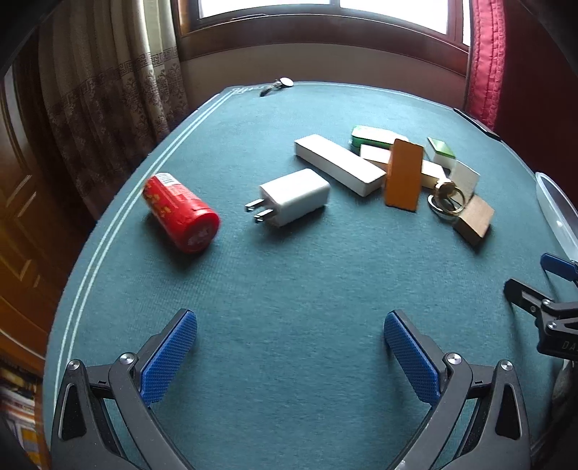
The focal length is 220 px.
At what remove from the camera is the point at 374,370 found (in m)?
0.099

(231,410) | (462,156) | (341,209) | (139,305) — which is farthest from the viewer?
(462,156)

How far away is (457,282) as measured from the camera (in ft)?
0.407

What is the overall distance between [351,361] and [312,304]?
39 millimetres

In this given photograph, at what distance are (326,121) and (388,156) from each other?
0.434ft

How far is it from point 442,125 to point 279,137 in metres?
0.322

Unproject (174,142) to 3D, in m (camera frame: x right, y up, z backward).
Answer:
(-0.171, 0.152, -0.274)

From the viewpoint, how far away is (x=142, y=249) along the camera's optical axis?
0.154m

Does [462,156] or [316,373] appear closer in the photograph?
[316,373]

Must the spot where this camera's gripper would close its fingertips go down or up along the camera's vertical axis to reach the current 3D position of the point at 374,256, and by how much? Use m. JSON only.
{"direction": "up", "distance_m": 0.028}

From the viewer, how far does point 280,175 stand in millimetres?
197

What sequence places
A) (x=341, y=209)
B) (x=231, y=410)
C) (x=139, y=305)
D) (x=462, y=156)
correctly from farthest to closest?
(x=462, y=156), (x=341, y=209), (x=139, y=305), (x=231, y=410)

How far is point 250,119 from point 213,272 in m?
0.263

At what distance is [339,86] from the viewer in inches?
17.17

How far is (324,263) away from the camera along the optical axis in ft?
0.459

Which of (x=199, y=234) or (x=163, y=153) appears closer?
(x=199, y=234)

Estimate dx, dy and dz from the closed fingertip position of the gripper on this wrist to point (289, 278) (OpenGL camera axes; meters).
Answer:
(0.000, 0.015, -0.004)

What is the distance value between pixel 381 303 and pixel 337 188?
10.4 cm

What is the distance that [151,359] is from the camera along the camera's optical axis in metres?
0.066

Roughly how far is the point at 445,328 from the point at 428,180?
140 millimetres

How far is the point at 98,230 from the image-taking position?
0.565 ft

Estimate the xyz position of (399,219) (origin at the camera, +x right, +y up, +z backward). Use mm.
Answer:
(87, 21, -160)

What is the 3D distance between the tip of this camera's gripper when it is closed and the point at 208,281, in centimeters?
5.3

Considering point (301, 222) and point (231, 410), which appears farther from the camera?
point (301, 222)

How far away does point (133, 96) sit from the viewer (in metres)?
0.486

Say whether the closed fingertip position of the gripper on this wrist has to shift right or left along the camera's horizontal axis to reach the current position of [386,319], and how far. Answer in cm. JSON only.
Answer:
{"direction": "right", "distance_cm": 5.2}

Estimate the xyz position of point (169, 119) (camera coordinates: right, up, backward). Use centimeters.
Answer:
(-43.5, 45.8, -62.8)
